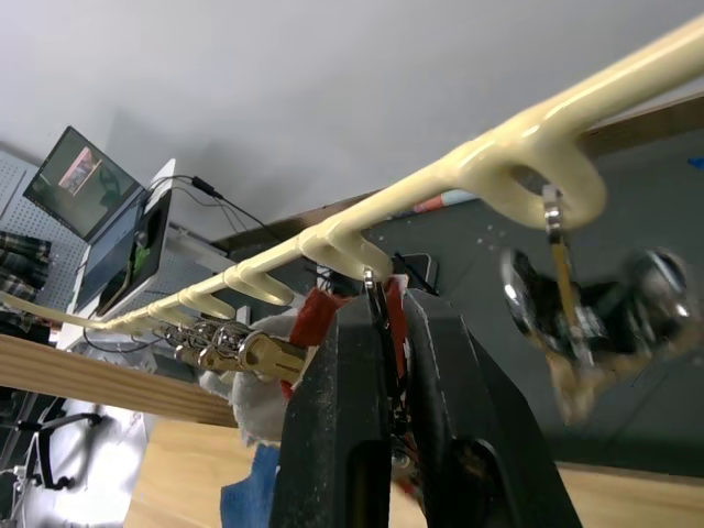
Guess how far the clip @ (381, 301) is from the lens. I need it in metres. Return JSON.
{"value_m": 0.089}
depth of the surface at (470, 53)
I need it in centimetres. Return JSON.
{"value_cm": 85.3}
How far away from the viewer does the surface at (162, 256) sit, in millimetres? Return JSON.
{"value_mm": 957}
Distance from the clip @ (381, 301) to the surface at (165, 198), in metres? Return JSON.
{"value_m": 1.112}
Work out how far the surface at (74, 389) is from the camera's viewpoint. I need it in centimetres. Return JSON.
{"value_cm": 45.7}
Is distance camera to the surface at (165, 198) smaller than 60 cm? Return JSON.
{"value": false}
